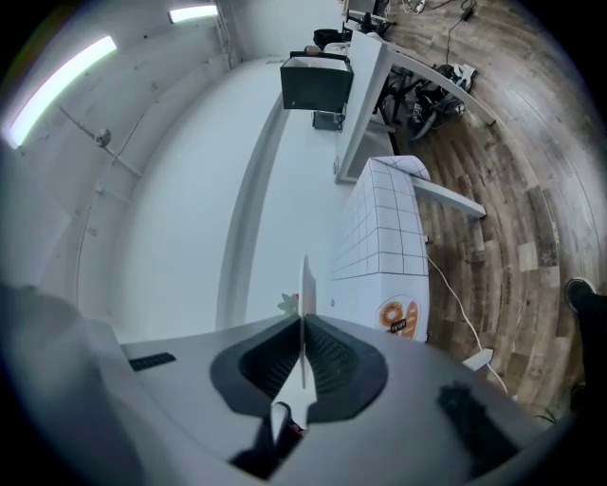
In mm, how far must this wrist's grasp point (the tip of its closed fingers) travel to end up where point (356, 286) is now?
434

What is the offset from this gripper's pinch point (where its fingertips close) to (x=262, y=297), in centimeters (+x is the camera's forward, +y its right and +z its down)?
(87.9, -29.6, 35.6)

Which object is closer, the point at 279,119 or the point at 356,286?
the point at 356,286

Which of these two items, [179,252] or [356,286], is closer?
[356,286]

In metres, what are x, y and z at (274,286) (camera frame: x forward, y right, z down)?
(1.002, -0.212, 0.324)

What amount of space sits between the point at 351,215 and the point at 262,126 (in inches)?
51.50

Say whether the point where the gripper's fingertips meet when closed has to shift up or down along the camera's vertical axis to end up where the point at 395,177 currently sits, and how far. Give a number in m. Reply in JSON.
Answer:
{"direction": "up", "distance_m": 0.269}

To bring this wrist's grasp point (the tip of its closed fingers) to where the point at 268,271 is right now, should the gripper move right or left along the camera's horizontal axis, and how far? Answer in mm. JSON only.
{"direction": "left", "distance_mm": 249}

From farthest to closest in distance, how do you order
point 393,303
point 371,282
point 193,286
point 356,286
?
point 193,286, point 356,286, point 371,282, point 393,303

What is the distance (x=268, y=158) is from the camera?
122.2 cm

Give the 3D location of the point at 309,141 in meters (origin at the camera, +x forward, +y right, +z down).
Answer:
(1.259, 0.060, -0.998)

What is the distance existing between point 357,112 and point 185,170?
1563 millimetres

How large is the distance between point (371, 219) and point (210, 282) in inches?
42.06

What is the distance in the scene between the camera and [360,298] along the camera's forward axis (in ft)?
1.384

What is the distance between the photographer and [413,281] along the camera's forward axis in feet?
0.993

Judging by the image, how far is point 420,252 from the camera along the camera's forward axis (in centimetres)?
32.4

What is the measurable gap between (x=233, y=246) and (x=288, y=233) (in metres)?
0.435

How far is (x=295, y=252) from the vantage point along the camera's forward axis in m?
1.048

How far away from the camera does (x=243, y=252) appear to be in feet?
3.454

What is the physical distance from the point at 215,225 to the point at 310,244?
73.5 centimetres

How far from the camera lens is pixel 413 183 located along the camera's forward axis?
15.69 inches

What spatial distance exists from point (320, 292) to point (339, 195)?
79.1cm

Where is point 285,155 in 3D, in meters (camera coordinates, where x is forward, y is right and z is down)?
(1.225, -0.167, -0.818)

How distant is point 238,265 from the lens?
1.031 meters

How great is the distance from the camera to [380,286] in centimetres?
31.7

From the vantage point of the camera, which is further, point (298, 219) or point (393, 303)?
point (298, 219)

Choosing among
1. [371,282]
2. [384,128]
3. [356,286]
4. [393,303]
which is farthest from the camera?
[384,128]
